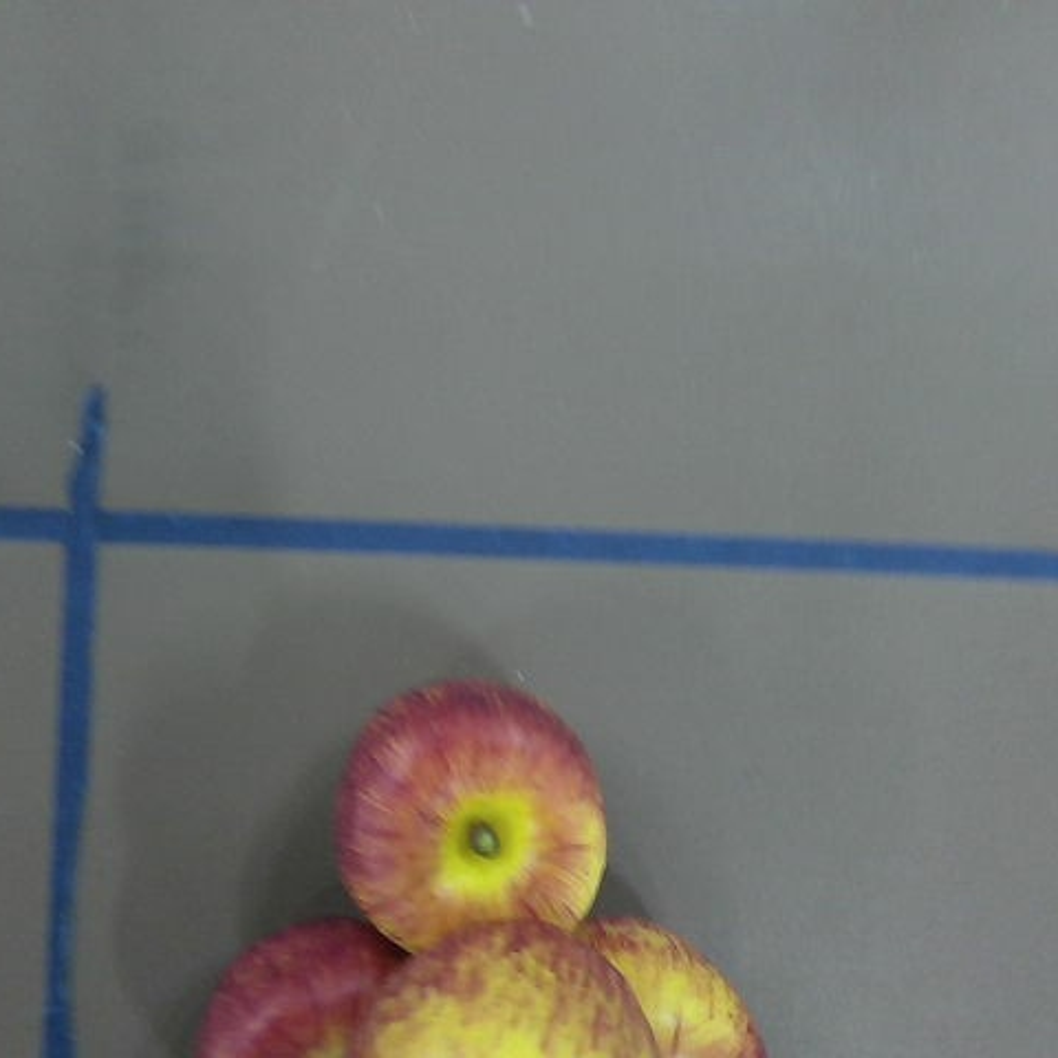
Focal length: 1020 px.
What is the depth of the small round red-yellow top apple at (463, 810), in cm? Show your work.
True span ≈ 6.4 cm
Edge pixels: (338, 830), (597, 790)
Span in the image = √((597 − 338)² + (830 − 790)²) = 262 px
Distance = focal length × true span / span in the image = 1020 × 6.4 / 262 = 24.9 cm
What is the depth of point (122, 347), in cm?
30.1
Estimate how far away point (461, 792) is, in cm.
24.4
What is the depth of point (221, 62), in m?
0.31
